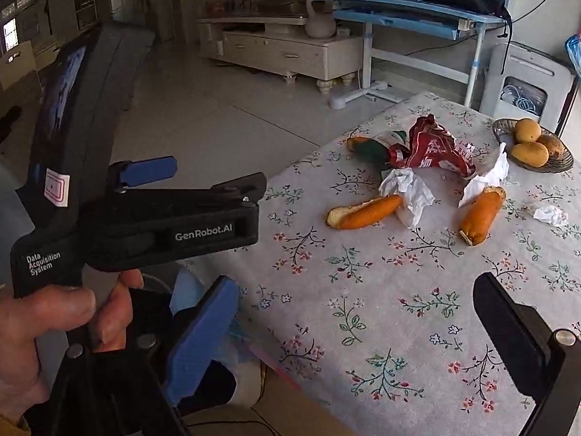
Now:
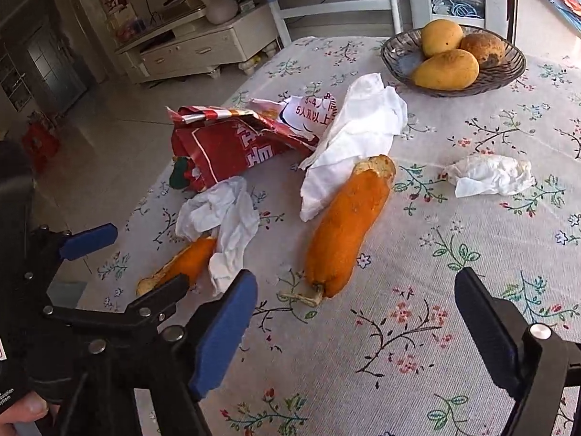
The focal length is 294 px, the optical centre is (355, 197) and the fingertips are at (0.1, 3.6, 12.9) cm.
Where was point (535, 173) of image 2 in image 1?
[569, 220]
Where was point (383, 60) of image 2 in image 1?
[493, 133]
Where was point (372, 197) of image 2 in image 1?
[496, 205]
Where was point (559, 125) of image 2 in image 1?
out of view
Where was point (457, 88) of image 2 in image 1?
[535, 166]
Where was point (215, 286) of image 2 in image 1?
[405, 224]
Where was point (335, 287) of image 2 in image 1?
[478, 241]
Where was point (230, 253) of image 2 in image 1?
[414, 209]
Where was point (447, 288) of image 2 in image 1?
[526, 257]
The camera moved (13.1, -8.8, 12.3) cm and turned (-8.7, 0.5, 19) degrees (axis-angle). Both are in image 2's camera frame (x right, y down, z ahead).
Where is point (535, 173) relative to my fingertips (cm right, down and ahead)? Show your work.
Match in image 1: (569, 220)
Lens distortion: too large to triangulate
Depth by eye: about 17.9 cm
Right of the camera: about 12.7 cm
Down from the camera: about -1.7 cm
From the fingertips = (right, down, depth) - fingertips = (12.7, -1.7, 17.9) - (0.1, 3.6, 12.9) = (12.6, -5.3, 5.0) cm
Would the fingertips close on that exact spot? no
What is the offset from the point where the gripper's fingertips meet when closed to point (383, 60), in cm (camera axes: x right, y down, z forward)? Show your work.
Match in image 1: (493, 133)
Lens distortion: too large to triangulate
Depth by eye: about 27.1 cm
Right of the camera: about 2.8 cm
Down from the camera: about -13.7 cm
From the fingertips = (right, down, depth) - fingertips = (2.8, -13.7, 27.1) - (0.1, 3.6, 12.9) = (2.7, -17.3, 14.2) cm
Would the fingertips close on that exact spot? no
